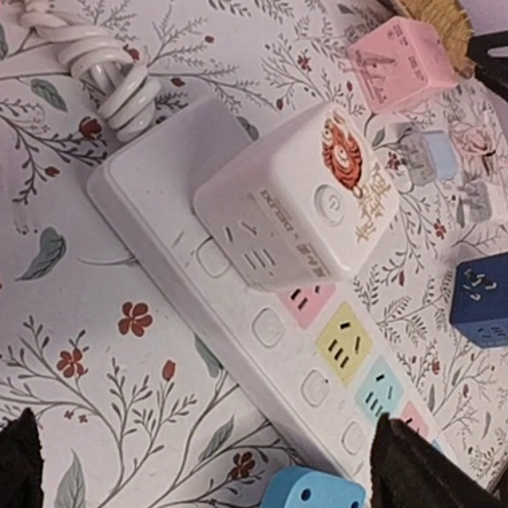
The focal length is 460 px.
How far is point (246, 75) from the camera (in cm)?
27.7
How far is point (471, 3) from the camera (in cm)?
54.0
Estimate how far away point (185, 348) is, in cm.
21.2
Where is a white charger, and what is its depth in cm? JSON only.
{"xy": [300, 209], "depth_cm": 15.2}
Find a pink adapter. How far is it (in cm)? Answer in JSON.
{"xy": [401, 63], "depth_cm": 30.5}
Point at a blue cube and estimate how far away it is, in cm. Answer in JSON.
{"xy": [496, 290], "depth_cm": 30.7}
